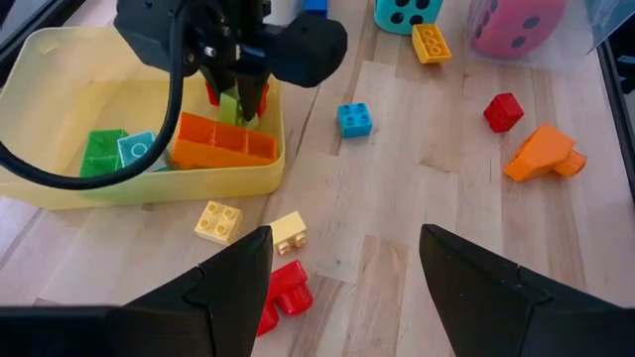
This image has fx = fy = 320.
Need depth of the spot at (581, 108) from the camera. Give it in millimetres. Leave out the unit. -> 402
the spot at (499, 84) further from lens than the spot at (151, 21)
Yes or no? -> yes
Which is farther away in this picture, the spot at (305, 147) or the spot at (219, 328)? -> spot at (305, 147)
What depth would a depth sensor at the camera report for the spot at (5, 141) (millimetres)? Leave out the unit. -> 292
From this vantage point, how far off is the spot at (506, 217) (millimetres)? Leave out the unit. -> 328
